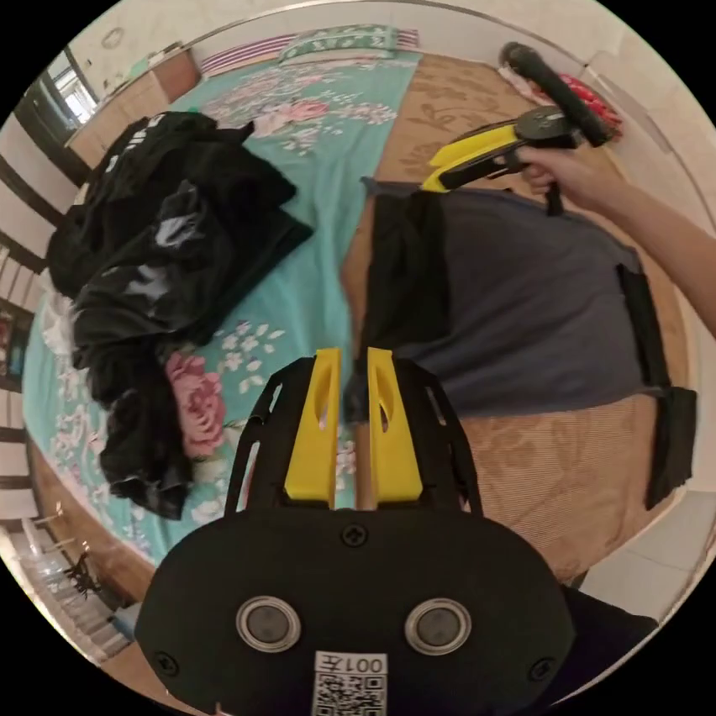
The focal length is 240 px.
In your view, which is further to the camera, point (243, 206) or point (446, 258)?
point (446, 258)

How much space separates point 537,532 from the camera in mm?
205

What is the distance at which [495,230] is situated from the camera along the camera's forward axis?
284 mm

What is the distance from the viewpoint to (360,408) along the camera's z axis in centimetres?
24.2

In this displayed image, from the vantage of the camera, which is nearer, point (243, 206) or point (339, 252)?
point (243, 206)

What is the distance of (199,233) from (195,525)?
0.342 m

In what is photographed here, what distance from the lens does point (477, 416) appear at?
239mm

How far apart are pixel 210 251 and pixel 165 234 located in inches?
2.10

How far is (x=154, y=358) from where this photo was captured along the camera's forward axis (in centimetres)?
24.2

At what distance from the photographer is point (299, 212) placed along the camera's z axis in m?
0.297

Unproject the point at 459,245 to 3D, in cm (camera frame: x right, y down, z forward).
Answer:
(13.5, -14.9, 27.9)

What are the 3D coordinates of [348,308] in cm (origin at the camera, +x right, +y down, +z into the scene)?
(-1.1, -5.5, 25.9)

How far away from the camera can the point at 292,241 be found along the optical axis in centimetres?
26.9

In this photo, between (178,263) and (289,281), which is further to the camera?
(289,281)

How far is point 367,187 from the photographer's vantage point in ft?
1.000

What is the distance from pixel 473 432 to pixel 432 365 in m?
0.088

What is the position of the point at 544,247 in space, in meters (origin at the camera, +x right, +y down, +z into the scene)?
(0.297, -0.173, 0.280)

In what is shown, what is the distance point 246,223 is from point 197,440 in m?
0.262

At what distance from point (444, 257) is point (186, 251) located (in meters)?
0.296

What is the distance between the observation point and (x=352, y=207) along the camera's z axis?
0.295m

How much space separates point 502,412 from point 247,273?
334 mm
